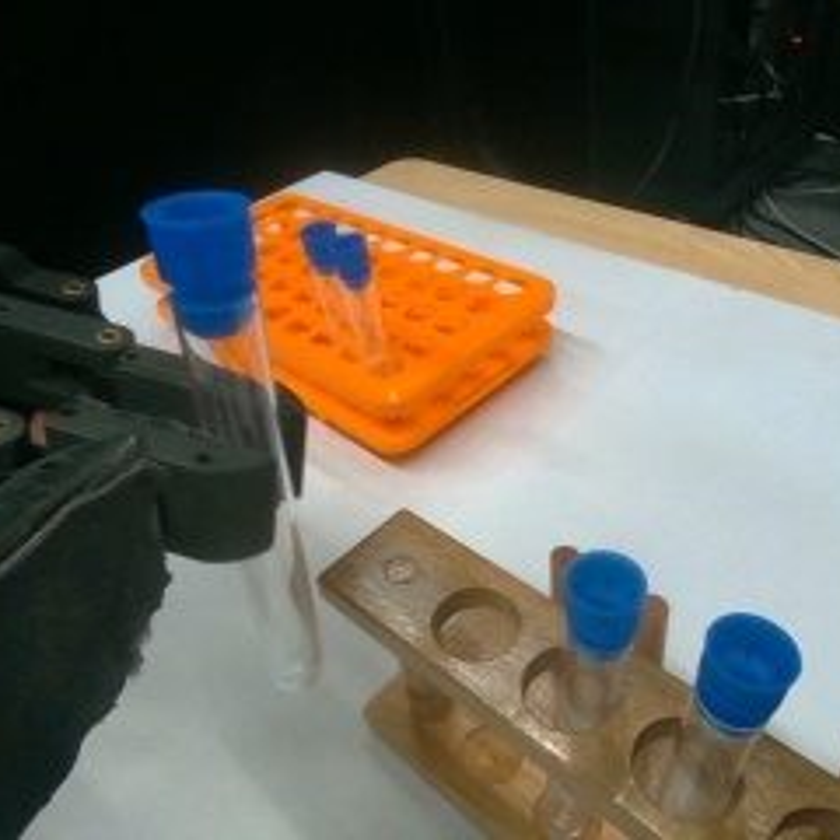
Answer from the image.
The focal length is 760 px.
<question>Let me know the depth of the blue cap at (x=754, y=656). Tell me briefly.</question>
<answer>The z-distance from the camera to the blue cap at (x=754, y=656) is 13.9 cm.</answer>
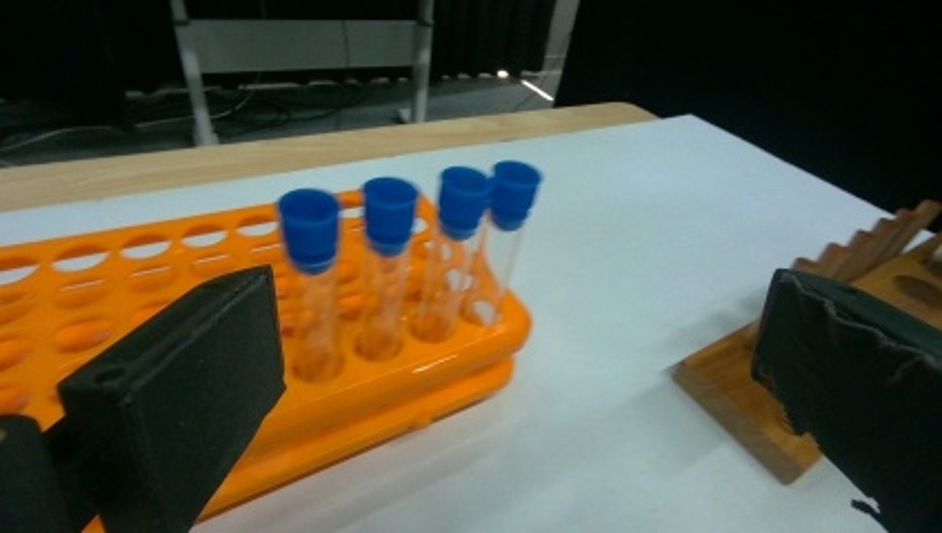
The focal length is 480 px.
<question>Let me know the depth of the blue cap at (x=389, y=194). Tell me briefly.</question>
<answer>The z-distance from the camera to the blue cap at (x=389, y=194) is 13.6 cm.</answer>
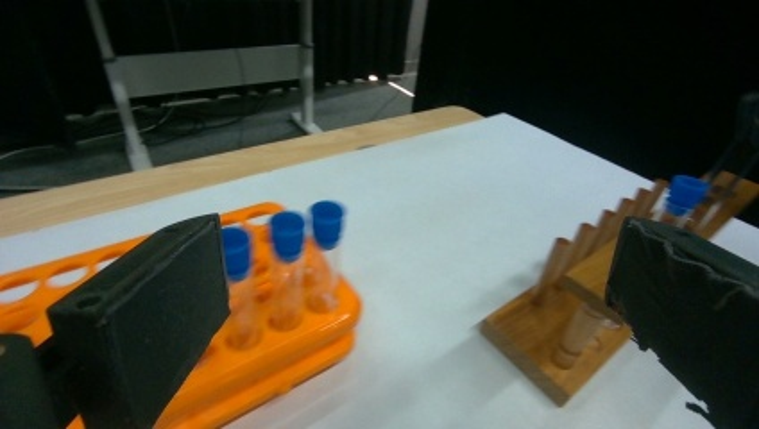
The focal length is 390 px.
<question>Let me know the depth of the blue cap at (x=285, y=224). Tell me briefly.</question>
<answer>The z-distance from the camera to the blue cap at (x=285, y=224) is 16.6 cm.</answer>
